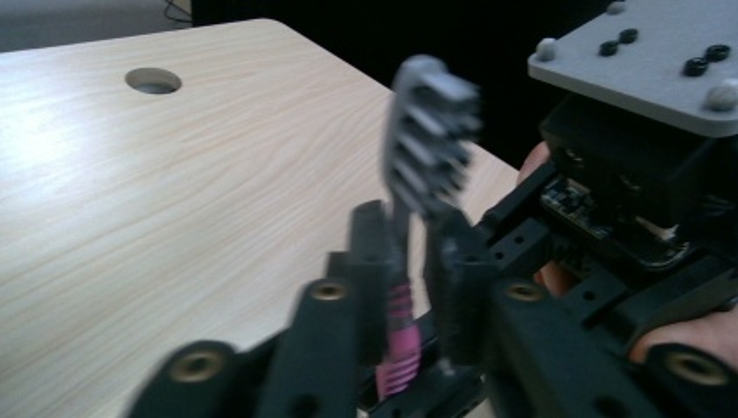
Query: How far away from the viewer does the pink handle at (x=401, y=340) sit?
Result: 9.6 cm
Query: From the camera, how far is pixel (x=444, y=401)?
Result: 11.9 cm
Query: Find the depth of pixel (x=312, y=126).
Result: 40.7 cm
